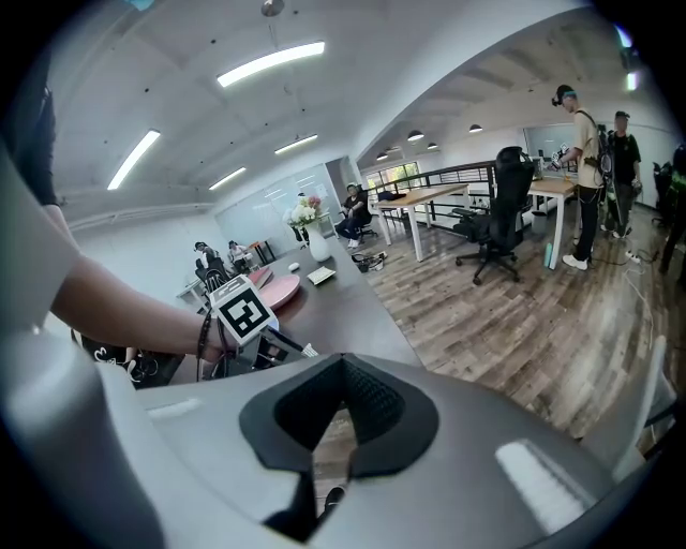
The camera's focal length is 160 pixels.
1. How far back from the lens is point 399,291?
1.60 m
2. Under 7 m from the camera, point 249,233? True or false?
True
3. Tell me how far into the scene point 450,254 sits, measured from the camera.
1.78 m
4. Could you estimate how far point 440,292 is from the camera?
1.36 m
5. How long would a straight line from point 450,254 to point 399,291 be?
0.89 m
